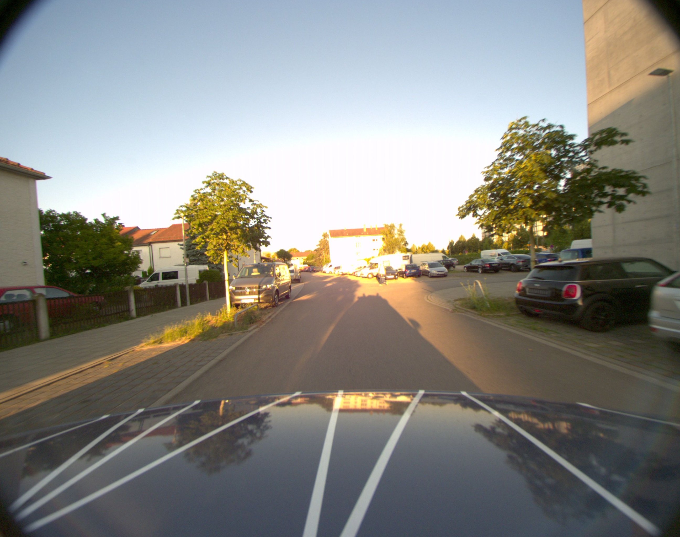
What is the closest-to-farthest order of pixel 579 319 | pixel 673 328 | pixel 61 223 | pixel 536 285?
pixel 673 328 → pixel 579 319 → pixel 536 285 → pixel 61 223

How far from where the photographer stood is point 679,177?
773cm

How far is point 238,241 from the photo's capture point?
658 centimetres

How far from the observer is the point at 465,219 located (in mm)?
8296

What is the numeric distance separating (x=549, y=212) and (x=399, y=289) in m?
10.0

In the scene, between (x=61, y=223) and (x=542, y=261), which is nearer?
(x=61, y=223)

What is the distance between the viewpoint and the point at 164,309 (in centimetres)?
1054

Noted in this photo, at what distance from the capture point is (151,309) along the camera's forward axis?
972 centimetres

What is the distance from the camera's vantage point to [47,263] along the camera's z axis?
10358mm

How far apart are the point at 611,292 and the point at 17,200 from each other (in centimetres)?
1818

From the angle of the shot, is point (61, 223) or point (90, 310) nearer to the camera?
point (90, 310)

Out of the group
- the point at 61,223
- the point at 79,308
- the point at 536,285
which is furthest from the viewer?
the point at 61,223

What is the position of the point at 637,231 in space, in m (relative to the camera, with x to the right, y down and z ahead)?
(11.01, -1.49, 8.87)

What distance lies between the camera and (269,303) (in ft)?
31.1

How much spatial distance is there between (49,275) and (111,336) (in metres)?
8.20

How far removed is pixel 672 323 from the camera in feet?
10.4

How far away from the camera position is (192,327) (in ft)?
21.1

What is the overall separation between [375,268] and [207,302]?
19280 mm

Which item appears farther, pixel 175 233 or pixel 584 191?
pixel 175 233

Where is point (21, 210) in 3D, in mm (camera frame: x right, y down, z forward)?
(-12168, -2309, 9099)

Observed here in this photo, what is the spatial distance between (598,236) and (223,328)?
49.2 feet

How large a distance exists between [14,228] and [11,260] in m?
1.20

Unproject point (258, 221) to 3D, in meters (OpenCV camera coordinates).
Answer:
(-2.77, -1.65, 7.97)
